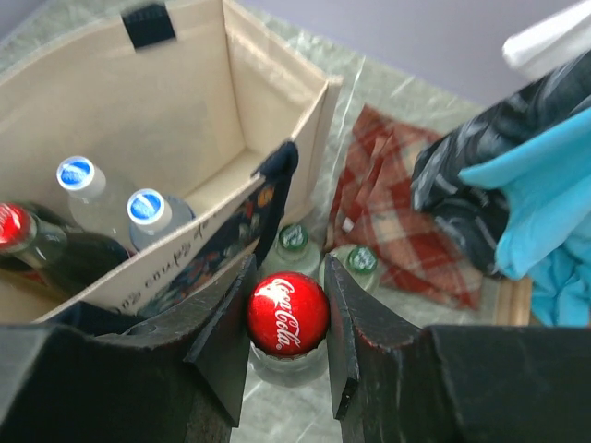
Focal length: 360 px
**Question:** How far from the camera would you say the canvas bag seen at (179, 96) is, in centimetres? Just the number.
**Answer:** 37.6

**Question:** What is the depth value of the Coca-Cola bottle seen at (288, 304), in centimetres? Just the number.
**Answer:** 11.5

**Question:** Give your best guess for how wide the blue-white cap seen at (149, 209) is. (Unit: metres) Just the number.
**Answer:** 0.036

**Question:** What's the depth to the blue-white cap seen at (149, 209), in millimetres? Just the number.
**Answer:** 291

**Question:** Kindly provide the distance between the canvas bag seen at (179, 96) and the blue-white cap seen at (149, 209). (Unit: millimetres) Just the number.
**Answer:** 147

